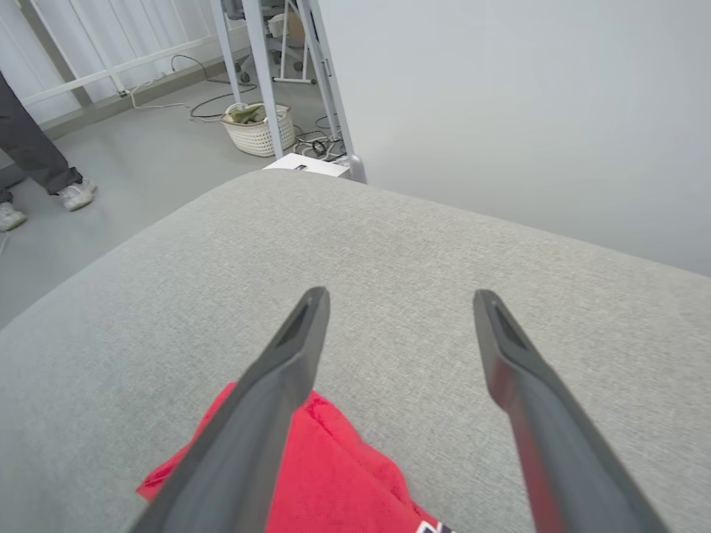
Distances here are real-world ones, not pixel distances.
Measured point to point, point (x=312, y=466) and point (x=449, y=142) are 59.1 cm apart.
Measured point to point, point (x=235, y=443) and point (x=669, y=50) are 53.7 cm apart.
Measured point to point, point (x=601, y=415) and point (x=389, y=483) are 15.1 cm apart.
